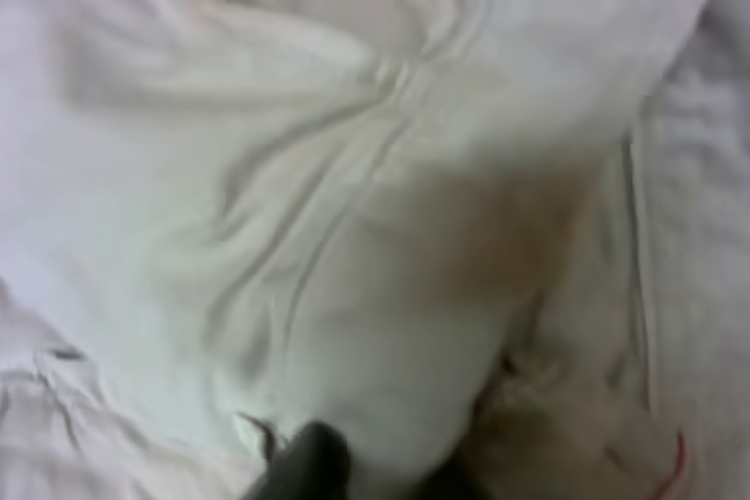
Compute the displacement from the fingertips to the beige fabric at (265, 226) in the end-effector frame.
(A) left by 1 inch / up by 1 inch / forward by 3 inches (B) right by 1 inch / up by 1 inch / forward by 3 inches
Answer:
A
